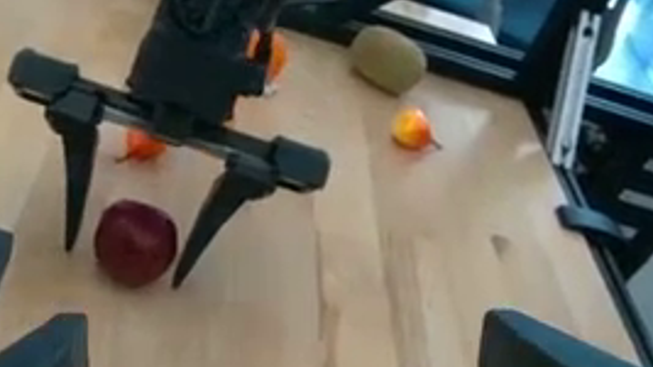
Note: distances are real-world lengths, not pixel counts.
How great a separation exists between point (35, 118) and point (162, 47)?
16.8cm

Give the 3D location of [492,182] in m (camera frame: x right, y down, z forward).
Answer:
(0.135, -0.001, 0.688)

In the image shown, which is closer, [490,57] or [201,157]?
[201,157]

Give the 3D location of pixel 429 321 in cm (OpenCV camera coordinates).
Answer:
(6.3, 8.8, 51.3)

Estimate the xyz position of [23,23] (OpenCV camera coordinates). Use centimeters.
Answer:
(-24.5, -13.0, 61.4)

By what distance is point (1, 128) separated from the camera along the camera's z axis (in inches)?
19.77

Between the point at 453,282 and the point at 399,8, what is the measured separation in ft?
1.42

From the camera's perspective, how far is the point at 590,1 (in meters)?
0.79

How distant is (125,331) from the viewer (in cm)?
41.1

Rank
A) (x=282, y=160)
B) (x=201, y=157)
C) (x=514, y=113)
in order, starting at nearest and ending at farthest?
(x=282, y=160) → (x=201, y=157) → (x=514, y=113)

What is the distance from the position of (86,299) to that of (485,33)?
0.67 metres

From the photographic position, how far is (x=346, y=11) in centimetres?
79.3

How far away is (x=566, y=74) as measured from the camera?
796 mm

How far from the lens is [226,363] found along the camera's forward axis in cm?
42.2

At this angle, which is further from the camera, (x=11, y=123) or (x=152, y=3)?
(x=152, y=3)

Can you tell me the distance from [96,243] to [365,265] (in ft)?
0.62

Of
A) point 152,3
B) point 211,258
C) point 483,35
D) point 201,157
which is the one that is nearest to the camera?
point 211,258

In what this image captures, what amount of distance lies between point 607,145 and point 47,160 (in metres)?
0.61

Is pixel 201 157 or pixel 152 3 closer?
pixel 201 157

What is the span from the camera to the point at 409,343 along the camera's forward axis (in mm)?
489

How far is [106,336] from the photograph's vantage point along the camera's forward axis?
1.320 feet

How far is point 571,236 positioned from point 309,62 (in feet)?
0.89

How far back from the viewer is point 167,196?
51.2cm
